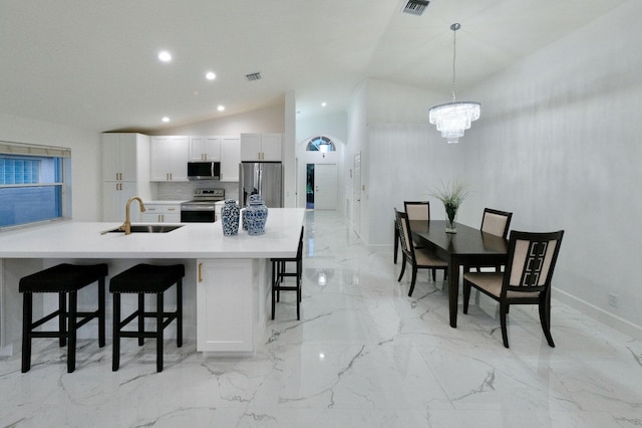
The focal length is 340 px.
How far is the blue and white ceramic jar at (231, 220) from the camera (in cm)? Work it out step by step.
Edge pixels: (229, 199), (229, 236)
Physical size ≈ 28.2 cm
Size in pixels = 236 - 199 = 37 px
Distance = focal length * physical size / size in pixels = 340 * 28.2 / 37 = 259.1 cm
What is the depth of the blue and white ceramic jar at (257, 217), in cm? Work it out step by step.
Edge pixels: (258, 194), (252, 235)
Physical size ≈ 32.9 cm
Size in pixels = sqrt((258 - 252)^2 + (235 - 194)^2) = 41 px
Distance = focal length * physical size / size in pixels = 340 * 32.9 / 41 = 272.8 cm
